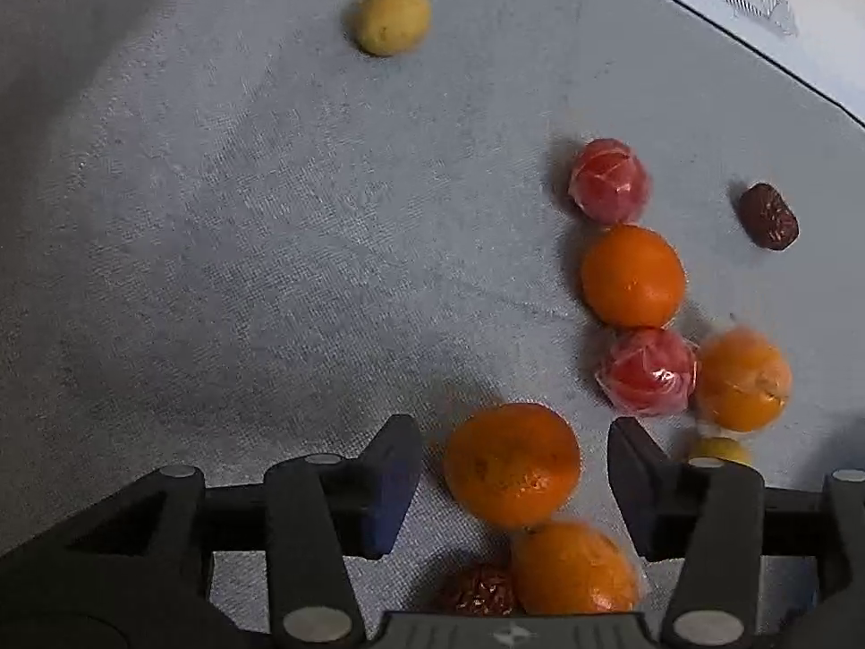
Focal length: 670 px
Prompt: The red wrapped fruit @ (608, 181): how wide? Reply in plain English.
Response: About 3.1 cm, judging by the image.

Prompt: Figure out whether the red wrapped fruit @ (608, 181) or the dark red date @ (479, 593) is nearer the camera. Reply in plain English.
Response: Closer: the dark red date

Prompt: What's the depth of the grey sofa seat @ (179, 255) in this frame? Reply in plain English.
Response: 17.8 cm, roughly.

